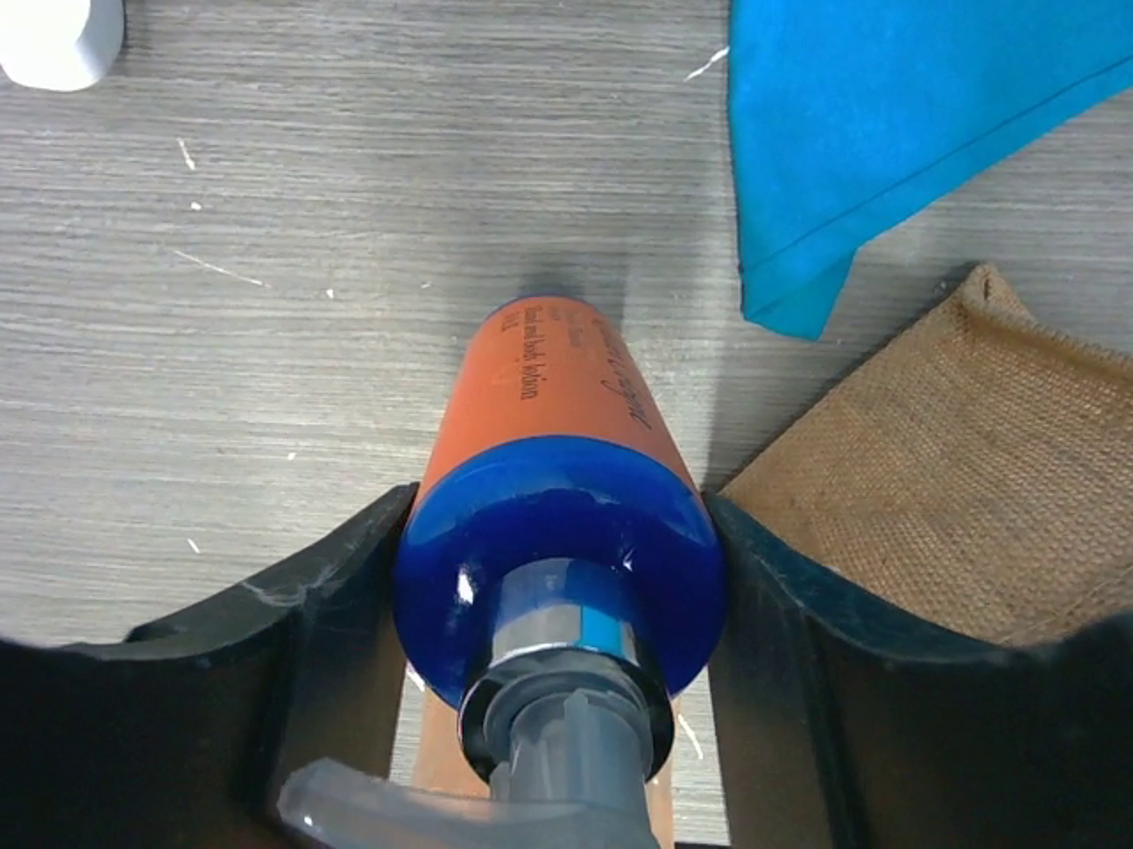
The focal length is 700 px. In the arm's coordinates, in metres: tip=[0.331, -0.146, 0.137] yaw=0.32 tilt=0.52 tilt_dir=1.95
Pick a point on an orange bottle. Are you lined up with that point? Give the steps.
Orange bottle: at (549, 391)
Spot straight below the gripper: (556, 506)
Error right in the image ≈ -0.002 m
Error up in the image ≈ 0.027 m
Image right, in the arm's axes = (cos(yaw), sin(yaw)) = (cos(0.32), sin(0.32)) = (0.949, 0.315)
Image up, in the arm's axes = (-sin(yaw), cos(yaw)) = (-0.315, 0.949)
Move = error right · image right + error up · image up = -0.002 · (0.949, 0.315) + 0.027 · (-0.315, 0.949) = (-0.010, 0.025) m
Target = tip + move = (0.331, -0.146) + (-0.010, 0.025) = (0.321, -0.121) m
Length of the move = √((-0.010)² + 0.025²) = 0.027 m
Lined up (within 0.02 m)? 0.027 ≥ 0.02, so no
